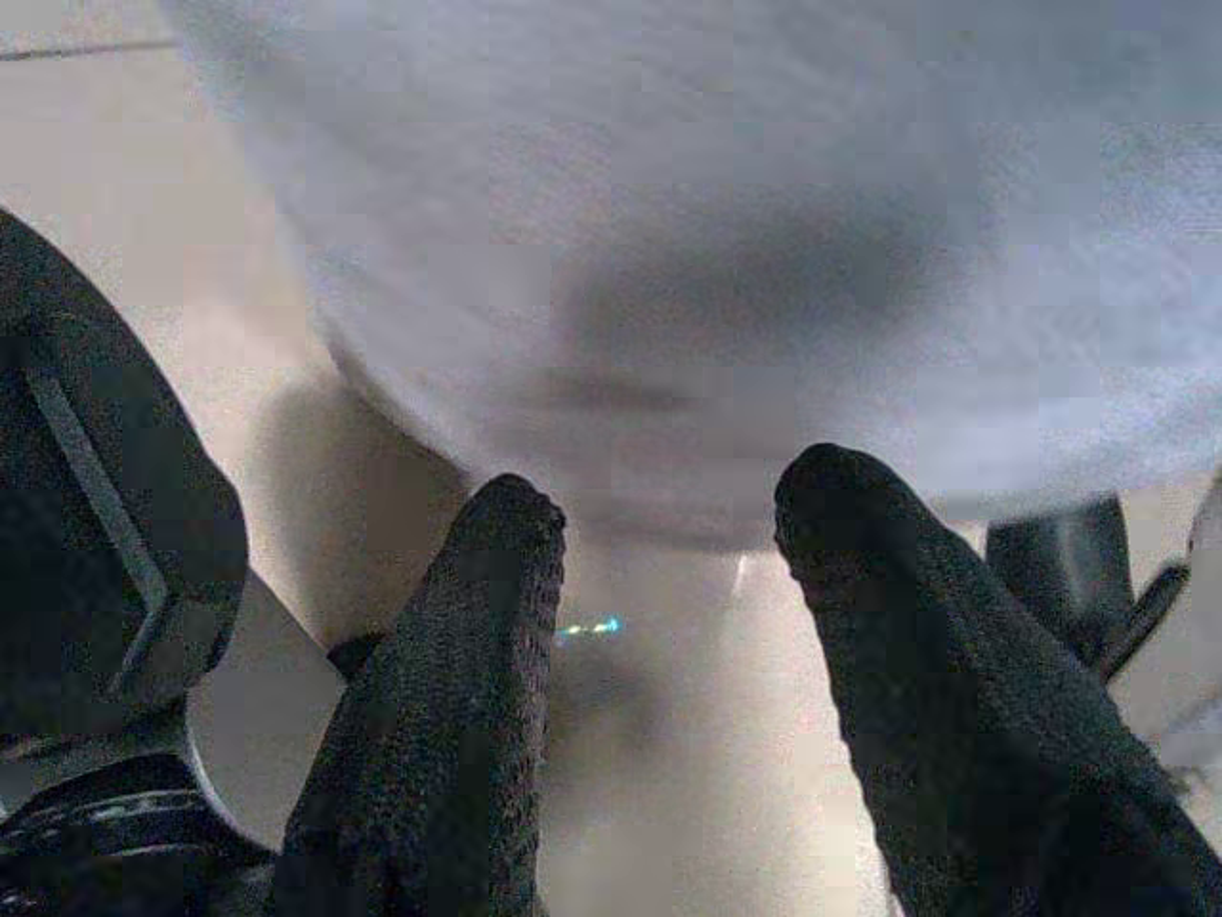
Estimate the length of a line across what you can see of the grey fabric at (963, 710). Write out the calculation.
Physical size ≈ 2.3 cm
Edges: (859, 775), (1066, 648)
Apparent size = √((1066 - 859)² + (775 - 648)²) = 243 px
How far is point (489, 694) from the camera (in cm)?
6.4
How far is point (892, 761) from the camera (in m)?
0.068
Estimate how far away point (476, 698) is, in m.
0.063
